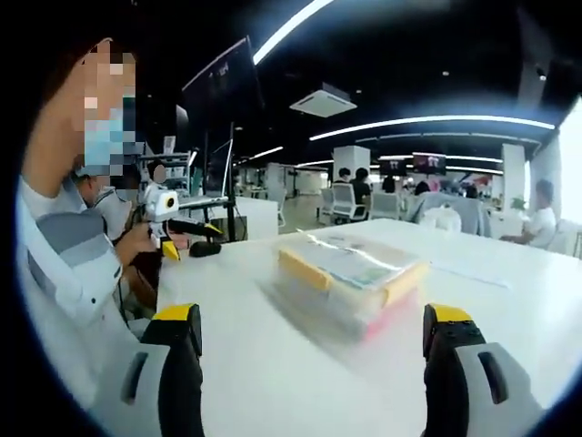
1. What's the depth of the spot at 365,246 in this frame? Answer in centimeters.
32.4
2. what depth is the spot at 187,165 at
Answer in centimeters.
381.5
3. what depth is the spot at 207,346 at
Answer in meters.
0.182
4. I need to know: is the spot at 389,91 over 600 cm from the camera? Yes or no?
No.
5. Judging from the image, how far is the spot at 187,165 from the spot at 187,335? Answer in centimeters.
493.2
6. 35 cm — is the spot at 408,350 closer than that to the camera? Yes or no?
Yes.
